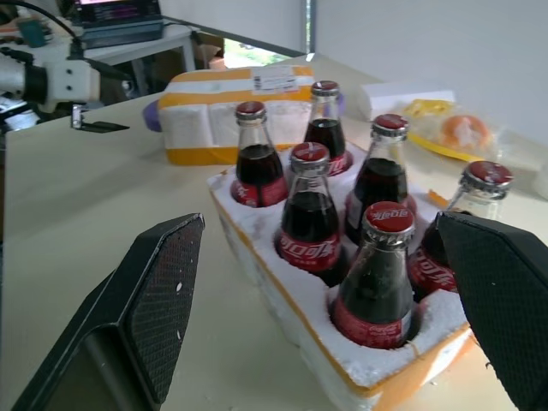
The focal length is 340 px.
Farther one, the spot at (458,109) or the spot at (268,348)?
the spot at (458,109)
What depth does the camera see the spot at (374,197) at (cm)?
27.2 cm
I'd like the distance from the camera to the spot at (532,378). Measure in cm.
6.5 cm
Can you tell how far the spot at (56,103) is from the camera (cm)?
43.2 cm
Is the spot at (522,380) at less than 14 cm from the camera?
yes
Camera-to-spot at (328,274) range (cm)?
26.1 cm
Give me the direct distance from the spot at (374,197) to the spot at (532,378). Measure in cm.
21.4 cm
Distance between the spot at (56,103) and the spot at (268,348) please
Measure in cm.
40.0 cm
